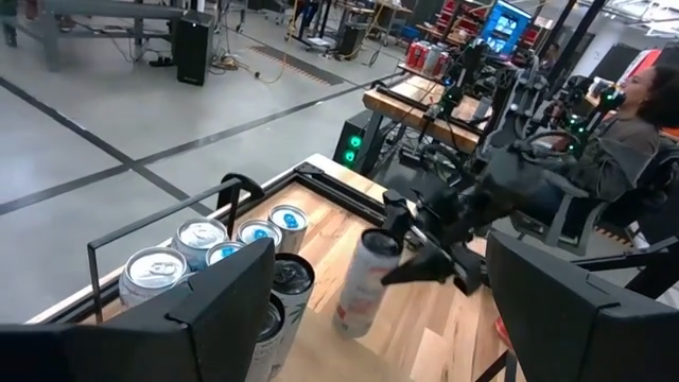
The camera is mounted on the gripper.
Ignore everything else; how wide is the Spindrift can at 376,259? About 0.054 metres.
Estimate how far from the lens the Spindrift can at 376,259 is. About 0.413 metres.
